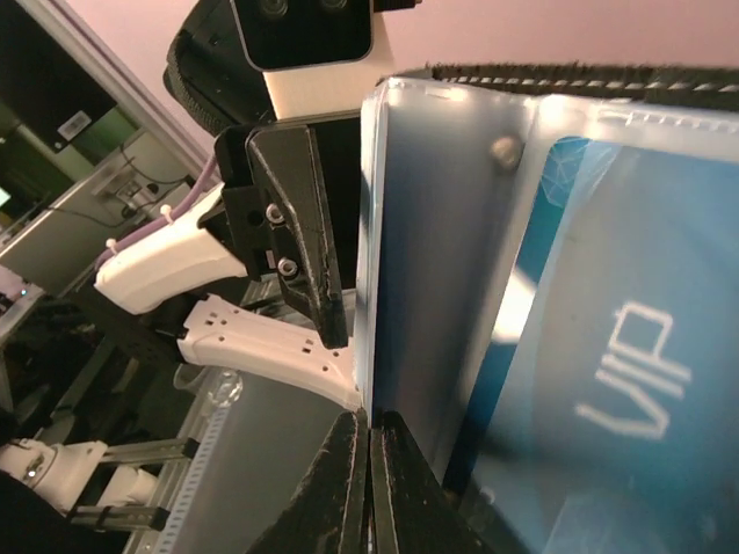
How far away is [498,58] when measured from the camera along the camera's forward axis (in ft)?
1.699

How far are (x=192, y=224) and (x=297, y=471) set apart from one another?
16.78 inches

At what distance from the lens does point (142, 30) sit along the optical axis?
1.876ft

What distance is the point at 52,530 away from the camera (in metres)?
0.791

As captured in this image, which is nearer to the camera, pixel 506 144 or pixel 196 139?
pixel 506 144

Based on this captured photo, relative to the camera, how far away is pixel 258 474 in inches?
26.00

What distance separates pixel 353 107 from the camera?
0.167 m

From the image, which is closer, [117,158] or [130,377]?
[117,158]

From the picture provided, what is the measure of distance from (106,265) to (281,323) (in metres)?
0.169

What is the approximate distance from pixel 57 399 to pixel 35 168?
148.6 centimetres

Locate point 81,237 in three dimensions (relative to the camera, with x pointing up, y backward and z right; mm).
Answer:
(70, -788, -503)

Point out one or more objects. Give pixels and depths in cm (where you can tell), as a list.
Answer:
- inner leaf [440,231]: 9.8 cm
- blue credit card marked VIP [614,348]

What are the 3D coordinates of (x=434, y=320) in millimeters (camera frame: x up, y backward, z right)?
(-10, -105, 15)

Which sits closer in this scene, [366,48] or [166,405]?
[366,48]

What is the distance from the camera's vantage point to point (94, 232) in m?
0.796

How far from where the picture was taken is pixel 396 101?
8.8 cm

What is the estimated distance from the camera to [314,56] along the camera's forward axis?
153 mm

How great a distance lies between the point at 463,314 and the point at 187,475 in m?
0.790
